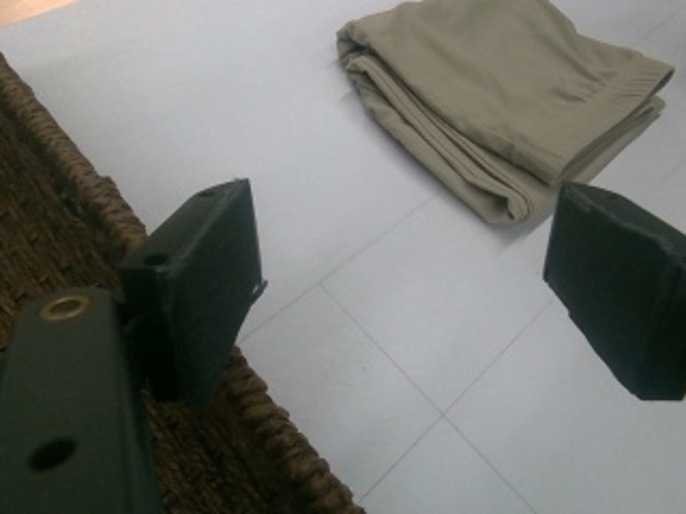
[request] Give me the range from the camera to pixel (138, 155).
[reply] 28.9 cm.
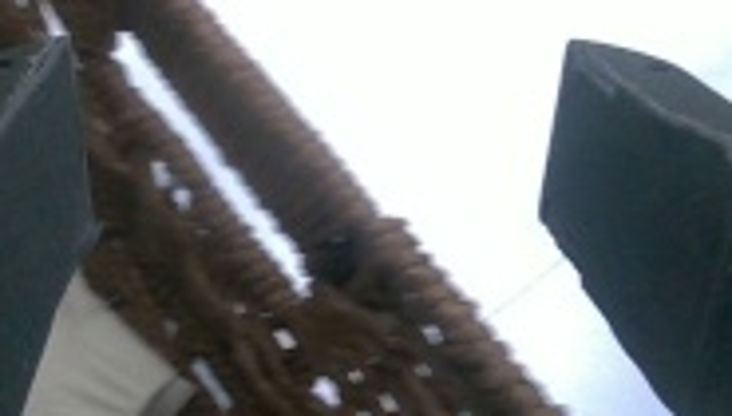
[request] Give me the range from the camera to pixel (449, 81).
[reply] 31.6 cm.
